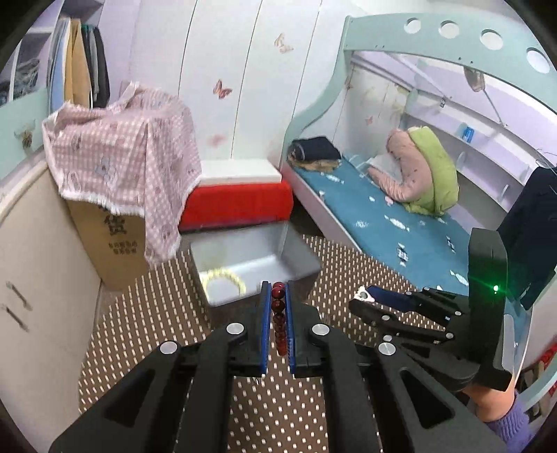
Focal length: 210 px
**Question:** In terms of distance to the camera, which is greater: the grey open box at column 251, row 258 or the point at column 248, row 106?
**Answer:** point at column 248, row 106

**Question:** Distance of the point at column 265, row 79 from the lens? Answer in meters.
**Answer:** 1.150

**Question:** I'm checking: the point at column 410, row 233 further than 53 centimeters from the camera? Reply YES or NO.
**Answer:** YES

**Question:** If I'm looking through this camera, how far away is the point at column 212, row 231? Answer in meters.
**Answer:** 1.406

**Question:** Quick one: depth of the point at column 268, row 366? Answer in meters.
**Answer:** 0.213

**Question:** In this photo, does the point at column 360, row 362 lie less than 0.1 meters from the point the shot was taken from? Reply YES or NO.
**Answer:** YES

